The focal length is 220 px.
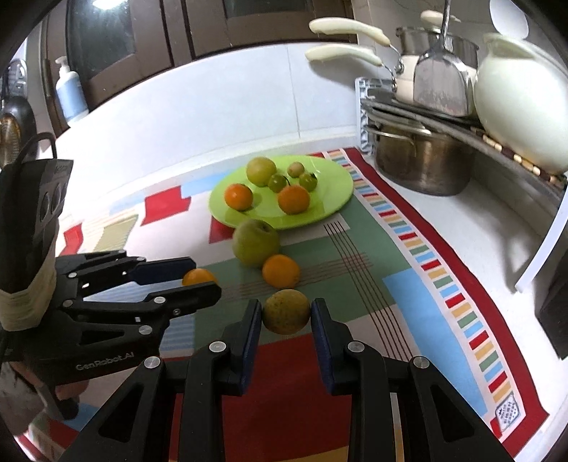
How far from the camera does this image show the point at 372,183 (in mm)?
340

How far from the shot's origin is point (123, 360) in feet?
0.219

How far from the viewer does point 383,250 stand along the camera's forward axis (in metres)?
0.228

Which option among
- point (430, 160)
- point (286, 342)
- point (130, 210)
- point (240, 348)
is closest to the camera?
point (240, 348)

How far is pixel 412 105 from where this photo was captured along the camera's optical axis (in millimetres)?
251

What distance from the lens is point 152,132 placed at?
13.47 inches

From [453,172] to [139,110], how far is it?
55.1cm

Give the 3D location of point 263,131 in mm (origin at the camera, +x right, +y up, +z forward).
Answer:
(-41, 193, 401)

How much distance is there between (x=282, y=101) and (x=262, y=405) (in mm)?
447

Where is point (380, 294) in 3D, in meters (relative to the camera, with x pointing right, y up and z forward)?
(0.091, -0.058, 0.187)

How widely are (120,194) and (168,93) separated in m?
0.236

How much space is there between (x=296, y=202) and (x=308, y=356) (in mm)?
177

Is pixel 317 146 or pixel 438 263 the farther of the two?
pixel 317 146

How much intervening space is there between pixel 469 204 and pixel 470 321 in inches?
8.94

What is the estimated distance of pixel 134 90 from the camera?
0.919 feet

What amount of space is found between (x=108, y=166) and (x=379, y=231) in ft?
1.697

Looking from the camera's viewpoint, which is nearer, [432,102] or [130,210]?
[432,102]

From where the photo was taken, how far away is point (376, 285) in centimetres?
19.5

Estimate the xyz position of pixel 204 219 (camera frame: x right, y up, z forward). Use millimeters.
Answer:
(-123, 19, 328)

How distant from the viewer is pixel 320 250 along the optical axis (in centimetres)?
24.2

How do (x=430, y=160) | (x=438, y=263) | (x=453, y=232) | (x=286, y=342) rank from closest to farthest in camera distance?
1. (x=286, y=342)
2. (x=438, y=263)
3. (x=453, y=232)
4. (x=430, y=160)

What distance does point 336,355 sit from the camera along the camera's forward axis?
0.067 m

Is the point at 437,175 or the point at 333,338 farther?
the point at 437,175
